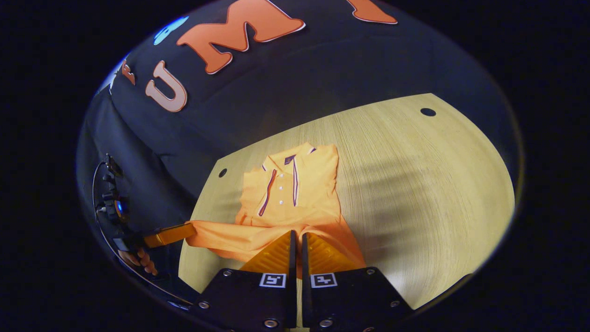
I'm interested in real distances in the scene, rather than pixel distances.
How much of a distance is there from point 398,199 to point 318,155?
0.684ft

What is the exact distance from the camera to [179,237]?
15.7 cm

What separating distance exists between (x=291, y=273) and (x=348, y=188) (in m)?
0.22

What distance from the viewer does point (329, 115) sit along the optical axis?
518mm

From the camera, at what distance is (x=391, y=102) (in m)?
0.40

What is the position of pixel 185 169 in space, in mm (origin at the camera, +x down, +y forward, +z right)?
(14, 709, -635)

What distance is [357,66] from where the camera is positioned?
1.113 feet

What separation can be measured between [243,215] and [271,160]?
0.634ft

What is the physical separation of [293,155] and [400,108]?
0.39 m

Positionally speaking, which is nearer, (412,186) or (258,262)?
(258,262)

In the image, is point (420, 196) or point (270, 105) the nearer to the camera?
point (420, 196)

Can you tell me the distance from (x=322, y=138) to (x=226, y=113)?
15.89 inches

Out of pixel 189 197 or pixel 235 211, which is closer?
pixel 235 211

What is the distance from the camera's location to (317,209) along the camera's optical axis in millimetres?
257

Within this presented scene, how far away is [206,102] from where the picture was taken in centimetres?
48.4

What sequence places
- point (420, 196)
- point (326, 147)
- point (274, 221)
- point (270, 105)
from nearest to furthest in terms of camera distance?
point (420, 196) → point (274, 221) → point (326, 147) → point (270, 105)

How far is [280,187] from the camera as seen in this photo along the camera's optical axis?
341 mm

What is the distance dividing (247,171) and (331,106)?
392mm

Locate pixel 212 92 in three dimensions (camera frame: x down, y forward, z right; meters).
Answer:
(-0.321, 0.447, -0.316)

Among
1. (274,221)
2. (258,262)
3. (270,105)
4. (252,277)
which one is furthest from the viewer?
(270,105)

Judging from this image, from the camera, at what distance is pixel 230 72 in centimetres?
38.3

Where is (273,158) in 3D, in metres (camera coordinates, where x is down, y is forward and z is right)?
(-0.026, 0.447, -0.064)

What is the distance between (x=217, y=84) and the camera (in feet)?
1.37
